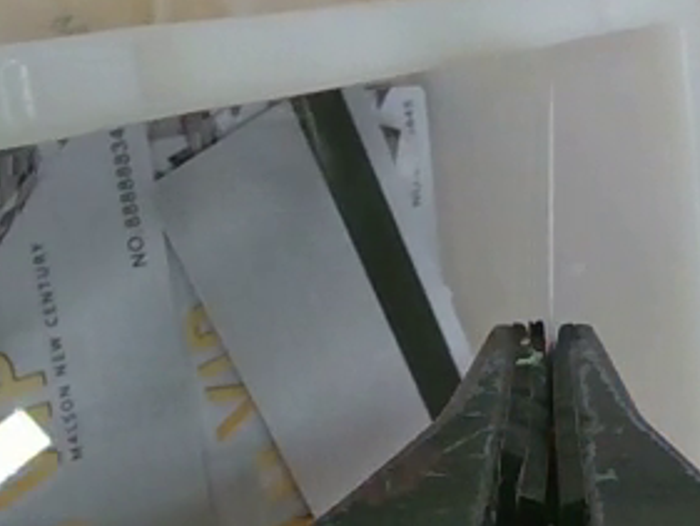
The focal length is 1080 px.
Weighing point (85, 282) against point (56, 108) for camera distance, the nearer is point (56, 108).
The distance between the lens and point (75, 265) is 196mm.
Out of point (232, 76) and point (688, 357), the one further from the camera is point (688, 357).
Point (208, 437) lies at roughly 216mm from the camera.
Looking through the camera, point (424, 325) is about 250mm away.
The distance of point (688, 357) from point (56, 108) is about 146mm.
